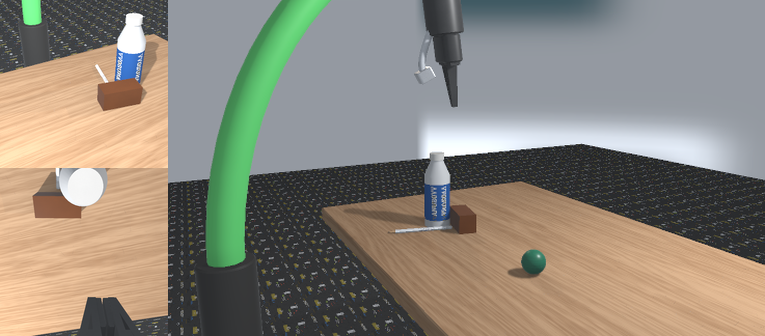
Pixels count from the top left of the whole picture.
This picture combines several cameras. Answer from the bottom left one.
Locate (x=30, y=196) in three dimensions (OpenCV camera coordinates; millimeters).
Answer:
(-94, -99, 281)

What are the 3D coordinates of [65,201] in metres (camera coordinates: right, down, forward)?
(-0.030, -0.079, 0.251)

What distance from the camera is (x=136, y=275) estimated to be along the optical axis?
37.6 cm

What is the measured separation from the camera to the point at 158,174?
0.899 feet

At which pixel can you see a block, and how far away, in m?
(54,206), 0.254 m

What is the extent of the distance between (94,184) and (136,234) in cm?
21.5

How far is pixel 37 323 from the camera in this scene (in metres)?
0.443

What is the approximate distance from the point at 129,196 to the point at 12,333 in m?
0.477

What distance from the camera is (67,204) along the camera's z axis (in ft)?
0.833

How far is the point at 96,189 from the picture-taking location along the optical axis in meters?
0.137

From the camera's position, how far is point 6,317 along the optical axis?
42.8cm

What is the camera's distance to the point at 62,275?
1.205ft

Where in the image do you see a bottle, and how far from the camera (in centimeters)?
(83,181), 13.3 centimeters

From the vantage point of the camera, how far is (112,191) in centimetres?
28.4

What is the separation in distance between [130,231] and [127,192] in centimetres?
7.5
